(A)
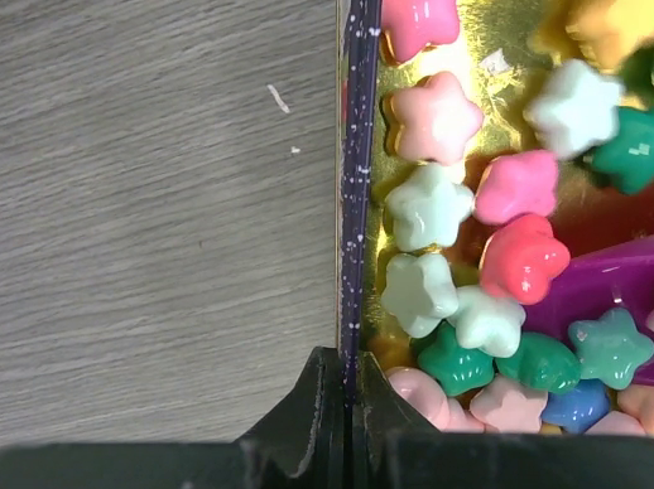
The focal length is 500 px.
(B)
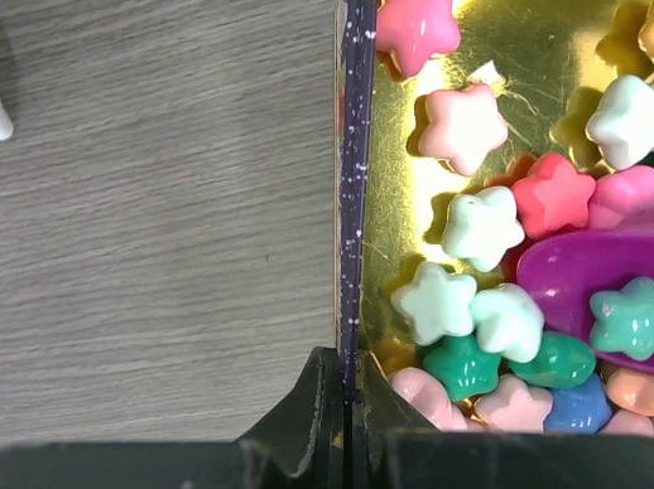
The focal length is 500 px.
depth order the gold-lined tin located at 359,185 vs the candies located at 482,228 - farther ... the candies
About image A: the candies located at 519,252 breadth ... 2.3 centimeters
